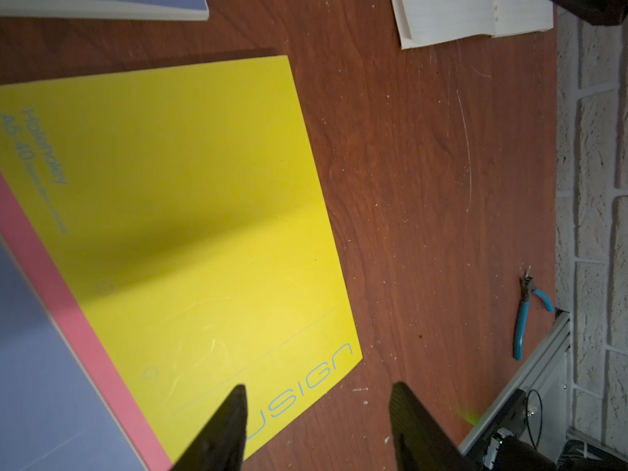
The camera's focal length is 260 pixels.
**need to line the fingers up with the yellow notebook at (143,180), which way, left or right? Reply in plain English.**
With the gripper as reference, the yellow notebook at (143,180) sits to the left.

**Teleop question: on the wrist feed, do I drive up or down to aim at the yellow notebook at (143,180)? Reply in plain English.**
To be aimed dead at the yellow notebook at (143,180), I should move in my camera view up.

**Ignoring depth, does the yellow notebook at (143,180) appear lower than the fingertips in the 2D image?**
No.

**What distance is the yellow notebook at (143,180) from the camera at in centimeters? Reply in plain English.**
The picture puts the yellow notebook at (143,180) at a depth of 12.9 centimetres.

